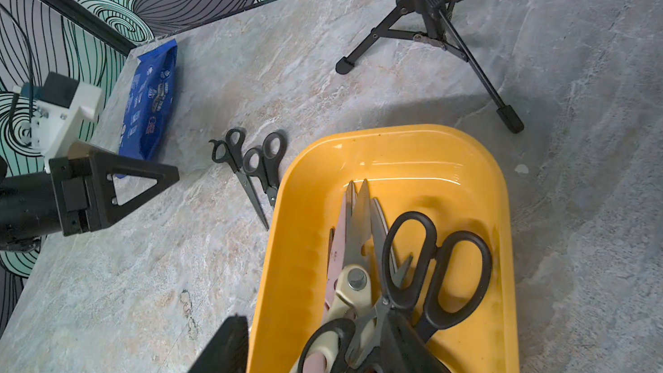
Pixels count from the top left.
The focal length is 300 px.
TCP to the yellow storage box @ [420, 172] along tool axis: 15.8 cm
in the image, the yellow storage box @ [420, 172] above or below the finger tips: above
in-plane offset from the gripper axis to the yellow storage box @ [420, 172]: 9.1 cm to the right, 3.4 cm down
